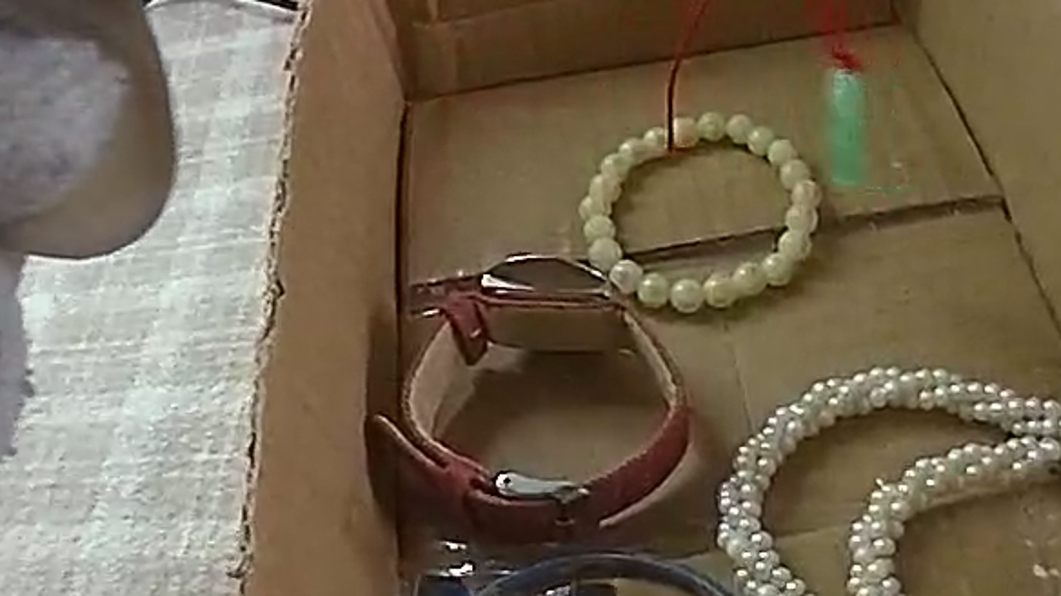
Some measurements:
To move the cardboard box @ (1032, 228) off the picture by the shortest route, should it be slid right or left?
A) right
B) left

A

After a top-bottom mirror of this image, would the part of the cardboard box @ (1032, 228) sit in the left or right half?
A) right
B) left

A

